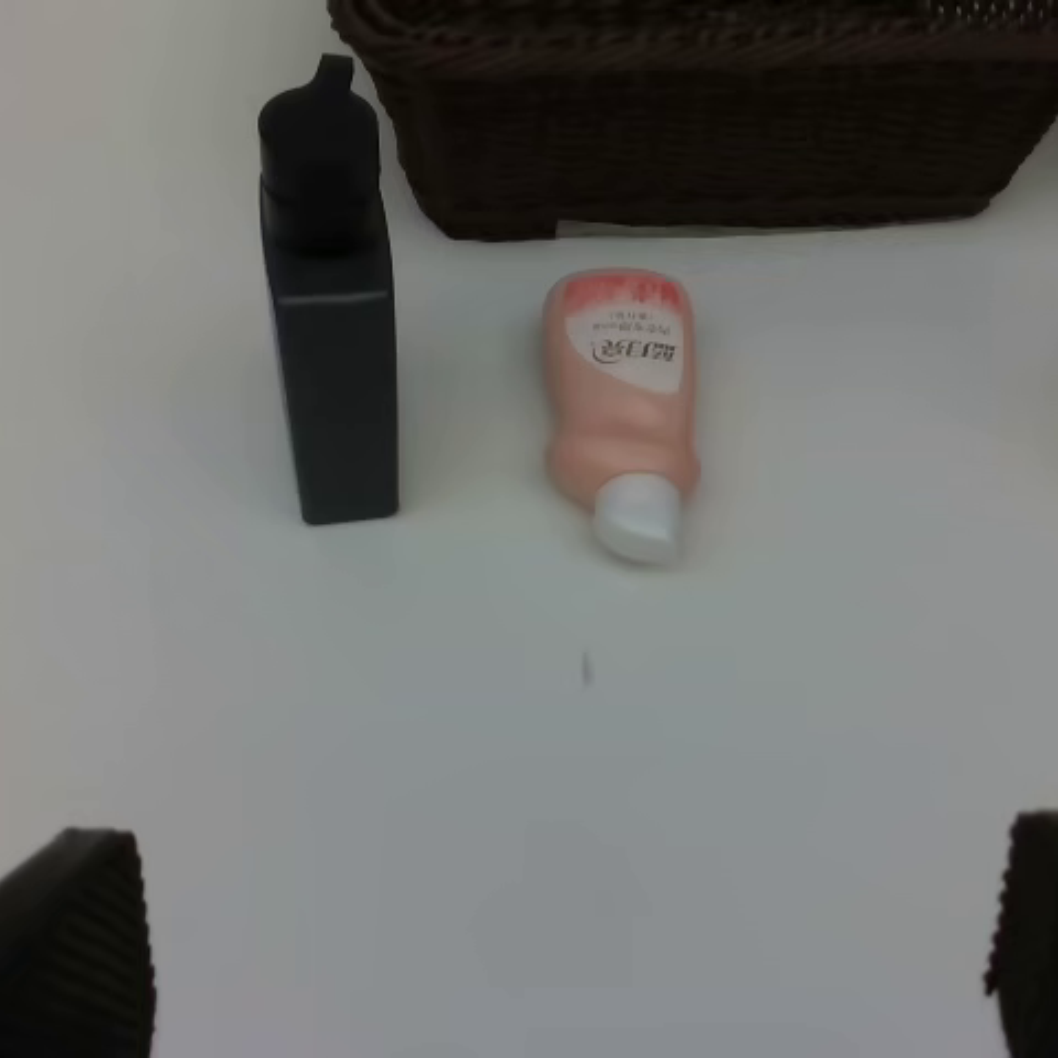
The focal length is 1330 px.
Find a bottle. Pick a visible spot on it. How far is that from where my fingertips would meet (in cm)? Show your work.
Where the fingertips would meet: at (573, 864), depth: about 12.4 cm
Bottle: at (340, 331), depth: about 37.6 cm
Forward = object depth - fingertip depth = 37.6 - 12.4 = 25.2 cm
Right of the fingertips: about -5.8 cm
Down from the fingertips: about -8.8 cm
Distance = sqrt(forward^2 + right^2 + down^2) = sqrt(25.2^2 + (-5.8)^2 + (-8.8)^2) = 27.3 cm
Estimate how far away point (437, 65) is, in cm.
44.2
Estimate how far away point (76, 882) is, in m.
0.107
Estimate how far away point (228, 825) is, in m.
0.385
